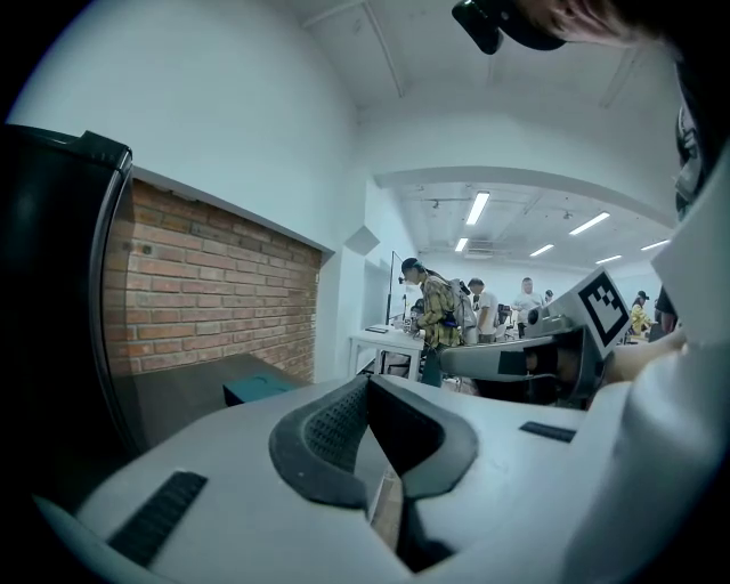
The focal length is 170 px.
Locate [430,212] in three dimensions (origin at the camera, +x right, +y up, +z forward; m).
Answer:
(1.435, 1.748, 3.499)

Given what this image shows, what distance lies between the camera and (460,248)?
4.38m

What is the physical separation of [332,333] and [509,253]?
5485mm

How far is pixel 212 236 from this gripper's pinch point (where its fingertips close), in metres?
0.88

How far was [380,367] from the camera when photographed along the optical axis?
2056mm

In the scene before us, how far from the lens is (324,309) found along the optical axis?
130.2cm

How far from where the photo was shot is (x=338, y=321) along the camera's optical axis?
1271 mm

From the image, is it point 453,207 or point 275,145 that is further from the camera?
point 453,207

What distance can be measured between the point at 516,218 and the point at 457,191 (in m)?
1.78

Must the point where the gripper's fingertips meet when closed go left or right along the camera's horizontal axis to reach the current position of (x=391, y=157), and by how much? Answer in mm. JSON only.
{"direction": "right", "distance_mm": 216}

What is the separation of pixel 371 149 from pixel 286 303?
154.1cm

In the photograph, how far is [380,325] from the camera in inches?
78.78

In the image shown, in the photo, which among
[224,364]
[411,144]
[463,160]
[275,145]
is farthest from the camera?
[411,144]

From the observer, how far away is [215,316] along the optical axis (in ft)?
2.05

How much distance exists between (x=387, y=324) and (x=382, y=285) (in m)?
0.61

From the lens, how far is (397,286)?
8.313 feet

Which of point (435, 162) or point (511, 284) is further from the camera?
point (511, 284)

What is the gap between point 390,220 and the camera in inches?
104.34

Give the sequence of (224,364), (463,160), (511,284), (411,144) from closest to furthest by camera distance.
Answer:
1. (224,364)
2. (463,160)
3. (411,144)
4. (511,284)

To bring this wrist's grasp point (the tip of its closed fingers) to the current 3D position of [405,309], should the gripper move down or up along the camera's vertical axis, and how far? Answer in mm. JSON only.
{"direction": "down", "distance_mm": 298}

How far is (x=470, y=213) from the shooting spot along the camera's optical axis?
3.01 m

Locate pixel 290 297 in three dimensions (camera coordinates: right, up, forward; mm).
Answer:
(-496, -40, 1072)

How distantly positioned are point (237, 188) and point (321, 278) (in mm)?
863

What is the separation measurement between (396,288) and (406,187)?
1.86m

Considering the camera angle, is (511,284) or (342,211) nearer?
(342,211)

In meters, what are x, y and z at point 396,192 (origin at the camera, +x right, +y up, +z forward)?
(0.564, 1.847, 2.918)

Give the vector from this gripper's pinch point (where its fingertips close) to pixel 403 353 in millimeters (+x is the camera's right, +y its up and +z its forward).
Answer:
(279, -426, 1158)
